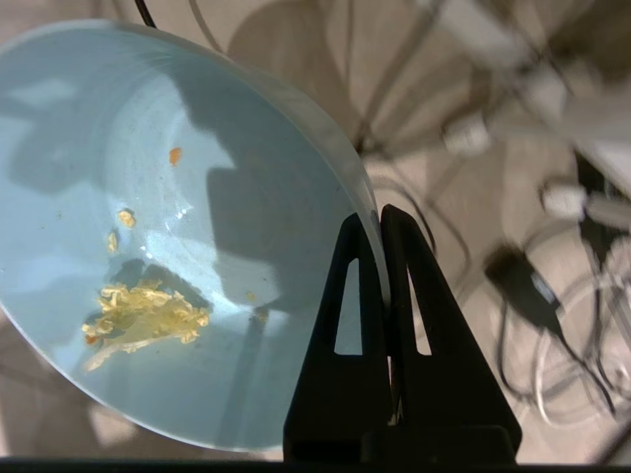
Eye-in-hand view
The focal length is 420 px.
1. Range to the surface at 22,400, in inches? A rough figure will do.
18 inches
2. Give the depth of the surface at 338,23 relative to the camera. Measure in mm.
412 millimetres
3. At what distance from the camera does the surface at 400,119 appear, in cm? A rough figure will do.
45 centimetres
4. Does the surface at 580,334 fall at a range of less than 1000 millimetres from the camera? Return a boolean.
true
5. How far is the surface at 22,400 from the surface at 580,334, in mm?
702 millimetres
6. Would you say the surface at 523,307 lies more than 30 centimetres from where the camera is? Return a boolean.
true
